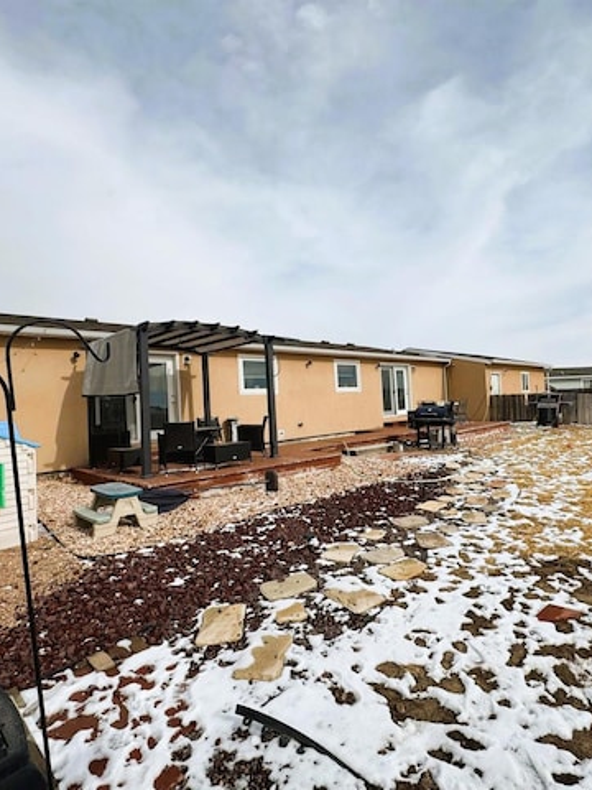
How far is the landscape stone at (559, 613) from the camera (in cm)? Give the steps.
Endpoints: (538, 611), (580, 617)
Physical size: about 30.4 cm
Size in the image = sqrt((580 - 538)^2 + (617 - 611)^2) = 42 px
Focal length: about 420 px
Distance = focal length * physical size / size in the image = 420 * 30.4 / 42 = 304.0 cm
